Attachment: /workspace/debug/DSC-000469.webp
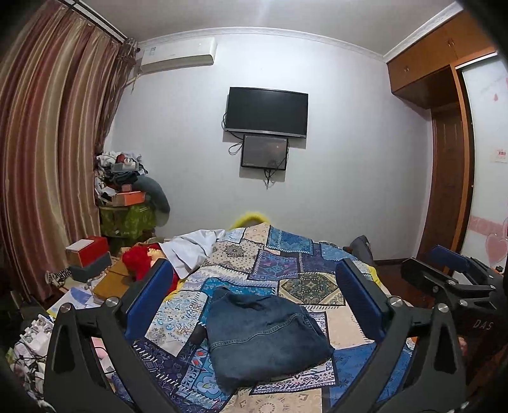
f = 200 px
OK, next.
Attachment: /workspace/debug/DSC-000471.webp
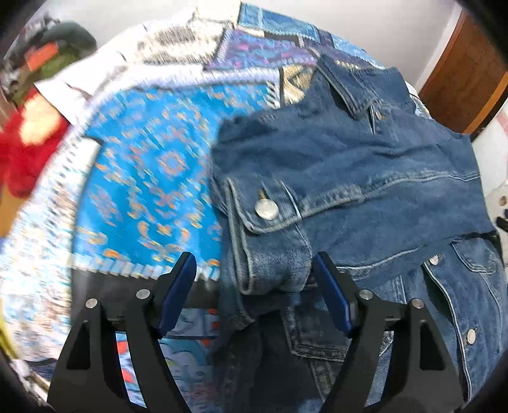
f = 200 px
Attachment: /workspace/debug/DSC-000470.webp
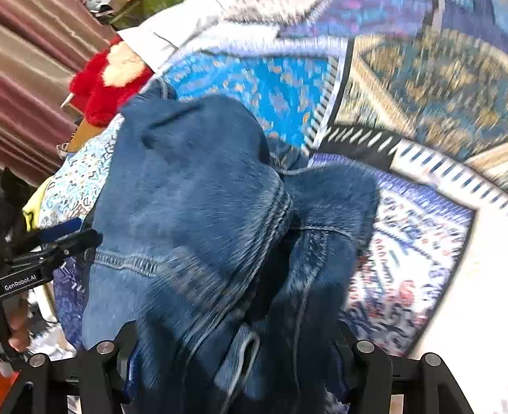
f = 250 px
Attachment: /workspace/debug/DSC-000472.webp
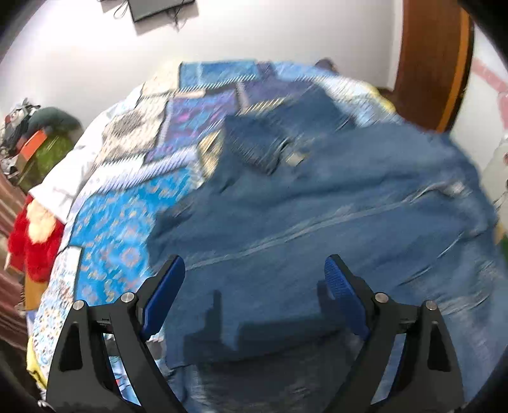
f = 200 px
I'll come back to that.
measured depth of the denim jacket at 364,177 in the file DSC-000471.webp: 0.17 metres
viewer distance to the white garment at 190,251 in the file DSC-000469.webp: 0.87 metres
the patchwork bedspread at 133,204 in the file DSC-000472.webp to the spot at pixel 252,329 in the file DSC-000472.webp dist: 0.28 metres
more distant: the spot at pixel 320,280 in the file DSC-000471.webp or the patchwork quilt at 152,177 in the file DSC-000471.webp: the patchwork quilt at 152,177 in the file DSC-000471.webp
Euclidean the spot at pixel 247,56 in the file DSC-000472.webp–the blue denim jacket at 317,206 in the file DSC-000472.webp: 1.42 metres
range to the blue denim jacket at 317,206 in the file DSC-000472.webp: 0.21 metres
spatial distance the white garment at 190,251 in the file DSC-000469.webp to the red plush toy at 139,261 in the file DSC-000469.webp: 0.27 metres
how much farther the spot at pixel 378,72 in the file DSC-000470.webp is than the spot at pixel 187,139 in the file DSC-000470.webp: 0.06 metres
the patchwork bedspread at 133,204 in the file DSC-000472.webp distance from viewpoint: 0.30 metres
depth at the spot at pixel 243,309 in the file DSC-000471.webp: 0.12 metres
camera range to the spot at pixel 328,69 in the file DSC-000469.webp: 1.59 metres
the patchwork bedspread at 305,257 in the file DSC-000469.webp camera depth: 0.97 metres
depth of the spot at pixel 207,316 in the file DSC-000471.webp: 0.16 metres
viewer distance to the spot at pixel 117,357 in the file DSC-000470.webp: 0.06 metres
